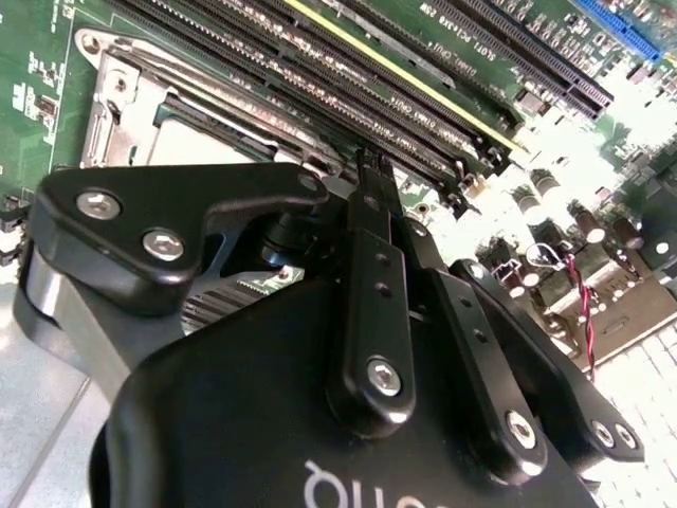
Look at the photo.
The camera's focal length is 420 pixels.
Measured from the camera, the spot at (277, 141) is 14.8 cm away.
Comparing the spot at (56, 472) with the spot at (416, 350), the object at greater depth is the spot at (56, 472).
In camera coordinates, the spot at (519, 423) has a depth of 7.3 cm.
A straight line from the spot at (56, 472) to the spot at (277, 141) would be 14.7 cm long.
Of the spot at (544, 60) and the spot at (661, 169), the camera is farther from the spot at (661, 169).
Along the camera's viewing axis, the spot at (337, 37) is 12.6 cm out.
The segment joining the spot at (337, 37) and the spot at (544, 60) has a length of 6.1 cm.
